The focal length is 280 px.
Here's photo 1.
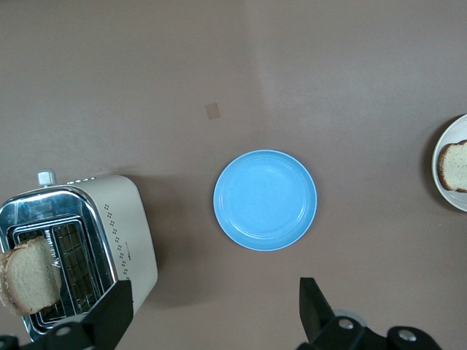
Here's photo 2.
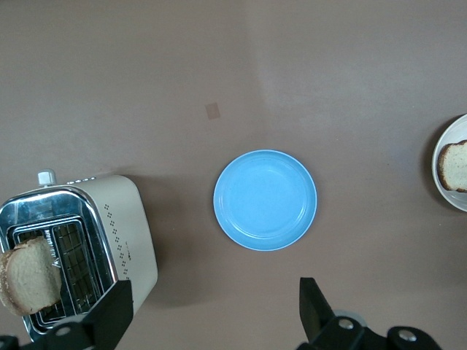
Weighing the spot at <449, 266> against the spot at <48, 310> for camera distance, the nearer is the spot at <48, 310>.
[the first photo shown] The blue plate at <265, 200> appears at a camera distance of 55.9 cm.
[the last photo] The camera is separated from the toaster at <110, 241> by 41.3 cm.
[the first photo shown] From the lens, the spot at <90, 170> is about 57.2 cm away.
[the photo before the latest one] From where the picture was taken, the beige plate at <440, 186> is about 53.8 cm away.
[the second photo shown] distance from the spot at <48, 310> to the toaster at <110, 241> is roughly 13.7 cm
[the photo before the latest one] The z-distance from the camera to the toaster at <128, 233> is 47.5 cm.
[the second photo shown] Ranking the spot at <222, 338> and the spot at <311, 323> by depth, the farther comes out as the spot at <222, 338>.
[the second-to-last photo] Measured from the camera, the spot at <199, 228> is 57.8 cm away.
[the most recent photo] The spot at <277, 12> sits 52.8 cm from the camera.
